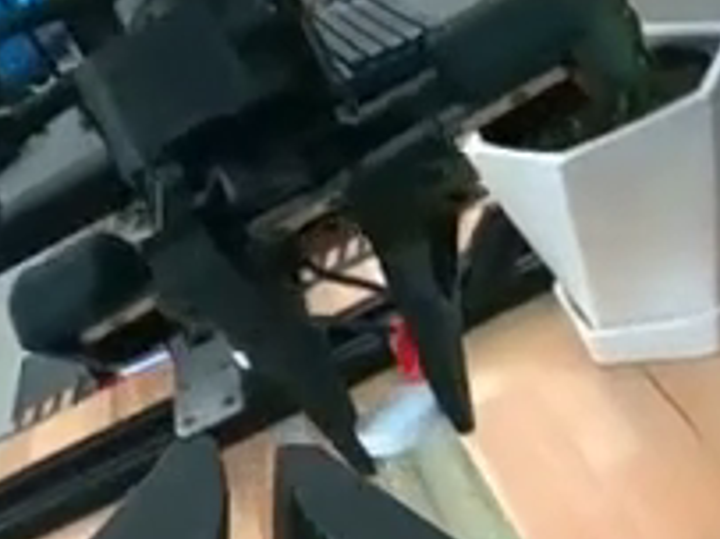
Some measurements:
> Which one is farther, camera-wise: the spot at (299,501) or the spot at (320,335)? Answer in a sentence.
For the spot at (299,501) versus the spot at (320,335), the deeper object is the spot at (320,335).
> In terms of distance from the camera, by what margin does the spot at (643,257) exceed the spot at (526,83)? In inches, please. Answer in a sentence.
The front-to-back separation from the spot at (526,83) back to the spot at (643,257) is 11.5 in.
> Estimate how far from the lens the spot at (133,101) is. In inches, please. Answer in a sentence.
The depth of the spot at (133,101) is 11.7 in.
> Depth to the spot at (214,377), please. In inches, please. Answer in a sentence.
Along the camera's viewing axis, the spot at (214,377) is 31.7 in out.
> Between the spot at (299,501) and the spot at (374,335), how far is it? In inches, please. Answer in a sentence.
distance from the spot at (374,335) to the spot at (299,501) is roughly 25.9 in
